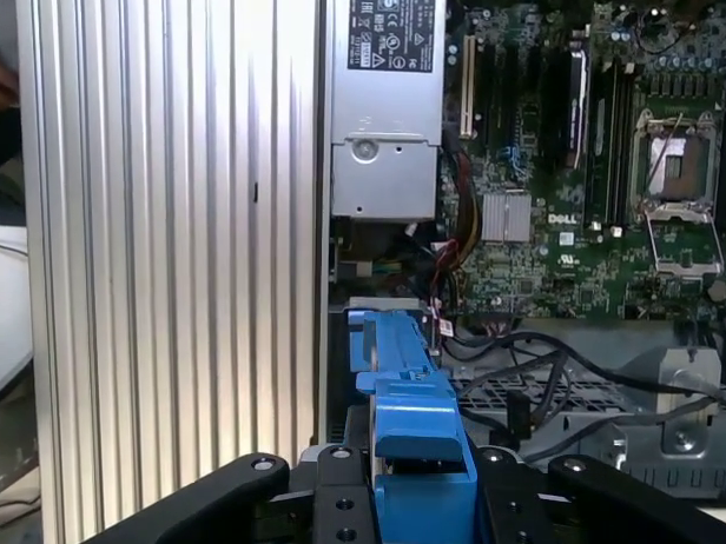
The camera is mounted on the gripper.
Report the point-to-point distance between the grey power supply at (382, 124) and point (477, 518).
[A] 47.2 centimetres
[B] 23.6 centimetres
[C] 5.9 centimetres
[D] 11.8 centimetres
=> [B] 23.6 centimetres
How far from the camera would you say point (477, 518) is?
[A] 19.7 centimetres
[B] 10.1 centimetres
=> [B] 10.1 centimetres
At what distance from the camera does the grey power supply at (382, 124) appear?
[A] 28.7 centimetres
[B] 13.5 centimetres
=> [A] 28.7 centimetres
